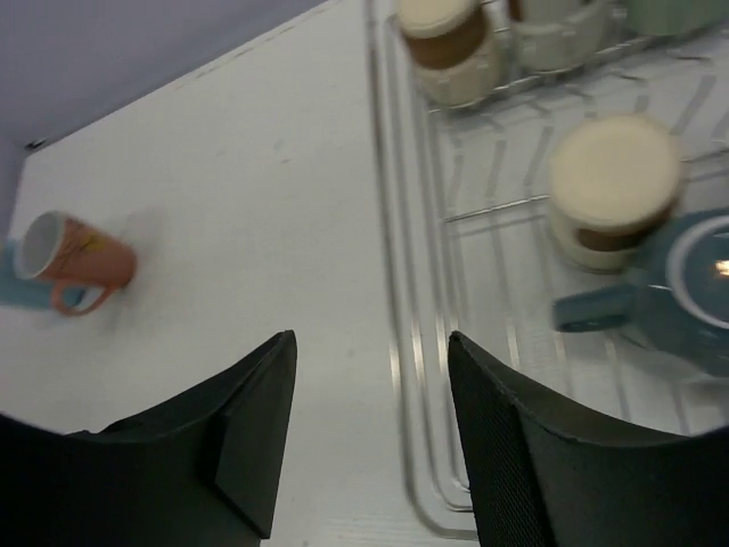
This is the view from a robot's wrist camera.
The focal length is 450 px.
1. Trimming the picture strip by strip from its bottom, does the cream-topped cup at column 614, row 184 survive longer than the grey-teal cup at column 684, row 291?
yes
2. If the photo is rotated 90 degrees clockwise, which ends up farther left: the cream-topped cup at column 614, row 184 or the grey-teal cup at column 684, row 291?
the grey-teal cup
3. As the camera sees it, are both 'the gripper isn't right of the grey-teal cup at column 684, row 291' and 'the grey-teal cup at column 684, row 291 isn't left of the gripper' true?
yes
4. Quick one, camera's view: which side of the cream-topped cup at column 614, row 184 is farther from the gripper, left or right?
right
